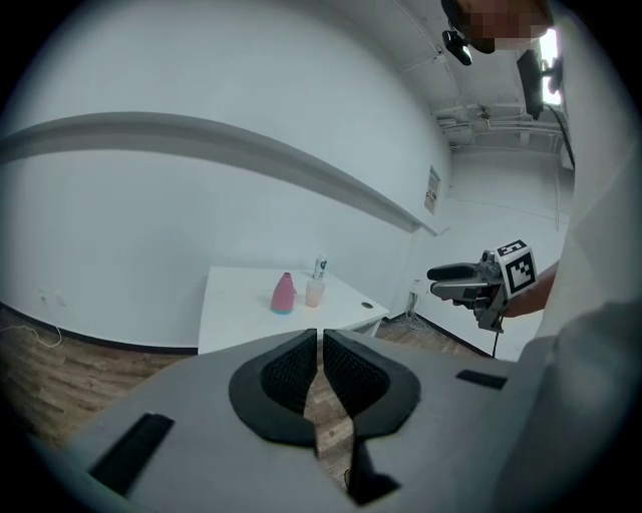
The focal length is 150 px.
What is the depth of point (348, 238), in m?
1.301
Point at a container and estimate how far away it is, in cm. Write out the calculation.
Location: (283, 294)
Opposite edges: (279, 313), (290, 273)
Size in the image = √((290 - 279)² + (313 - 273)²) = 41 px
Actual size ≈ 15.1 cm
Depth = focal length · actual size / size in the image = 150 · 15.1 / 41 = 55.2 cm
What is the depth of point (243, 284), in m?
0.662
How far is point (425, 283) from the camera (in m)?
2.214
